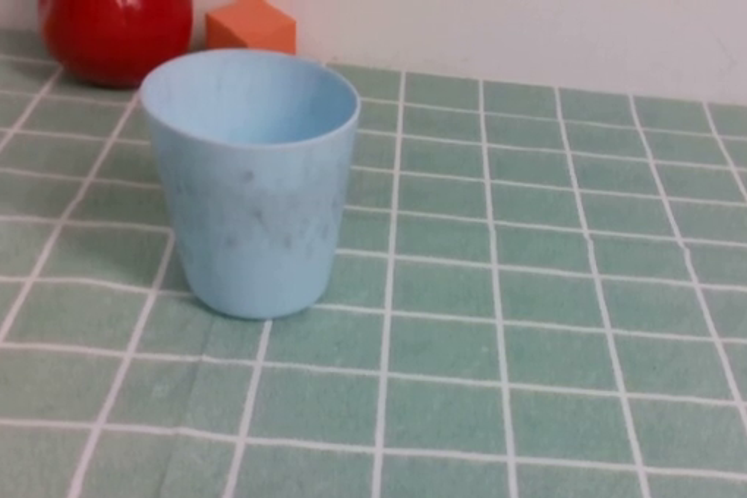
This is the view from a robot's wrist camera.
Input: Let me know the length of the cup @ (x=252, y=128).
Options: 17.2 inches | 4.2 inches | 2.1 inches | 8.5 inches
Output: 4.2 inches
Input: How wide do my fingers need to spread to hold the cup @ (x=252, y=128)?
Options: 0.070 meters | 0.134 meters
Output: 0.070 meters
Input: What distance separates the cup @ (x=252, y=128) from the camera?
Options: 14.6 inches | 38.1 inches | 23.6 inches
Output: 14.6 inches
